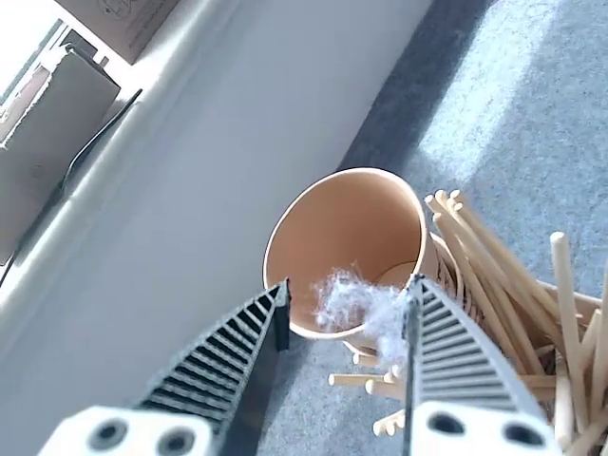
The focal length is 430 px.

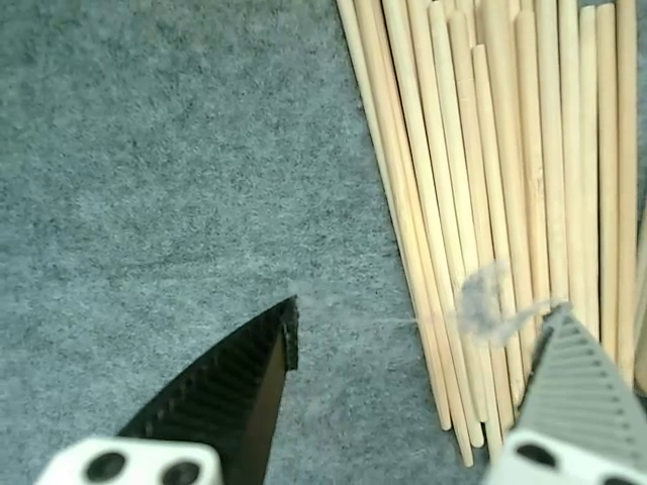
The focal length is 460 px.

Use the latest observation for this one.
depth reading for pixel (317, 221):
17.1 cm.
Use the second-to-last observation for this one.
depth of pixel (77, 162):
36.3 cm.
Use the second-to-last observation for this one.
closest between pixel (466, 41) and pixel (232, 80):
Pixel (232, 80).
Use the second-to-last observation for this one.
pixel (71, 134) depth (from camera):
35.9 cm.
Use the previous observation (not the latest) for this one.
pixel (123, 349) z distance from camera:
42.7 cm.
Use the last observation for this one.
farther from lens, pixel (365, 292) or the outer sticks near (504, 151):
Pixel (365, 292).
